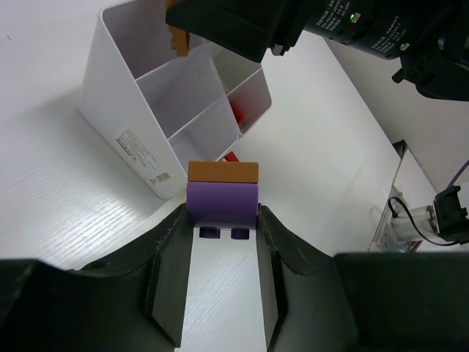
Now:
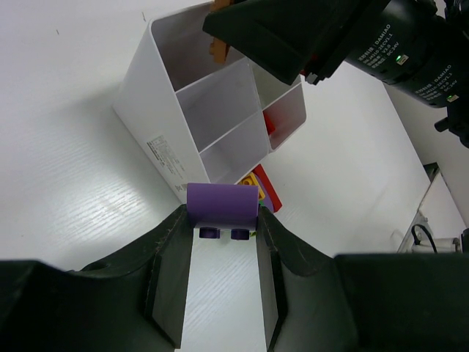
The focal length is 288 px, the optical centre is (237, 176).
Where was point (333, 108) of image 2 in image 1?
[298, 96]
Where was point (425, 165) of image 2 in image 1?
[394, 144]
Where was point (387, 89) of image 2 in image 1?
[349, 75]
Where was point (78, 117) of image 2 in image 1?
[41, 120]
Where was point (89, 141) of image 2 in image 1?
[55, 143]
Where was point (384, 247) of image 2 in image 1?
[364, 223]
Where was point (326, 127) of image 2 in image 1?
[294, 114]
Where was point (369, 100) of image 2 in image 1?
[333, 86]
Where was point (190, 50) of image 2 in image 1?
[148, 45]
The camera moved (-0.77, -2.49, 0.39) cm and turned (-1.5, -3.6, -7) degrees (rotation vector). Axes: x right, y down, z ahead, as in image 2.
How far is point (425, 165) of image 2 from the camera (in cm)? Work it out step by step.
Match in image 1: (394, 144)
Lens distortion: small
Without the rotation = (394, 144) rotated by (1.5, 3.6, 7) degrees = (422, 156)
Disparity in y = 156 - 165 = -9 px, too small to triangulate
Depth by eye ≈ 78.4 cm
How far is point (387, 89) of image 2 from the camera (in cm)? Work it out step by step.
Match in image 1: (349, 75)
Lens distortion: small
Without the rotation = (349, 75) rotated by (1.5, 3.6, 7) degrees = (384, 80)
Disparity in y = 80 - 89 = -9 px, too small to triangulate
Depth by eye ≈ 73.9 cm
